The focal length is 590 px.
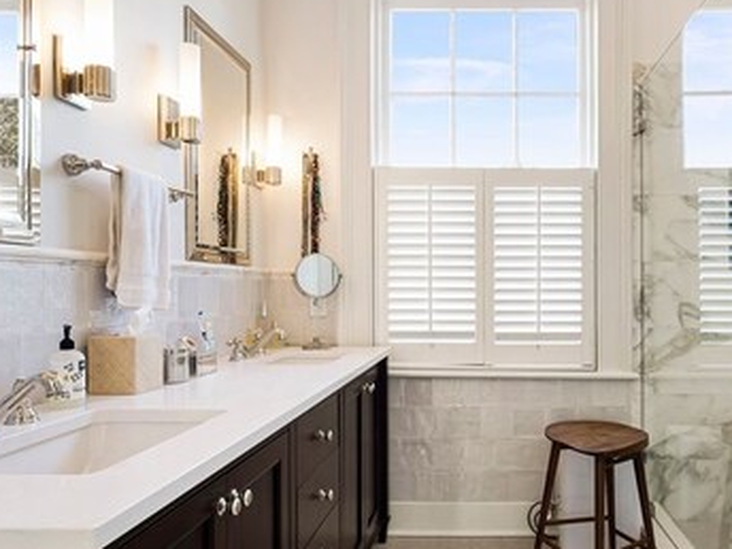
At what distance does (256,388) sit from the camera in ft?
5.38

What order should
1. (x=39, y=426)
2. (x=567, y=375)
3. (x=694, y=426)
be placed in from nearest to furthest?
(x=39, y=426) → (x=694, y=426) → (x=567, y=375)

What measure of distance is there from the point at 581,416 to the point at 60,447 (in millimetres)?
2007

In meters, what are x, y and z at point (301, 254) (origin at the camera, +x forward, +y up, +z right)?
(2.88, 0.09, -0.27)

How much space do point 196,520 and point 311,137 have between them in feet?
7.13

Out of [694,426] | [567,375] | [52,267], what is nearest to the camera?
[52,267]

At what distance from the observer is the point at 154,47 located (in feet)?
6.88

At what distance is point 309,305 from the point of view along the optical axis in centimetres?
287

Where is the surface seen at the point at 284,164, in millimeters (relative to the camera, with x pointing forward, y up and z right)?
(2909, 508, -349)

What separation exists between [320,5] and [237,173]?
95 centimetres

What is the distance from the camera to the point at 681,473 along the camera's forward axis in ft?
7.05

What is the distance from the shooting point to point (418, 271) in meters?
2.75

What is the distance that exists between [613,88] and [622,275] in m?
0.87

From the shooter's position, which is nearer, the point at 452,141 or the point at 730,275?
the point at 730,275

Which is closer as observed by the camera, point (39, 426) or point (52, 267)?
point (39, 426)

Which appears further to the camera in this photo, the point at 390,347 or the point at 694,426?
the point at 390,347

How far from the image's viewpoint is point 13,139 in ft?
4.88

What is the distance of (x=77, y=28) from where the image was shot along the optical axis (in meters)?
1.70

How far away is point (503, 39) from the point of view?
2812mm

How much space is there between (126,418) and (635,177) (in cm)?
220

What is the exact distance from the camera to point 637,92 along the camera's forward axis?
2.55 meters

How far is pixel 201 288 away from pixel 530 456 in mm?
1558

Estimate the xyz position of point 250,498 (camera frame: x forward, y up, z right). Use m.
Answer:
(1.16, -0.42, -0.20)
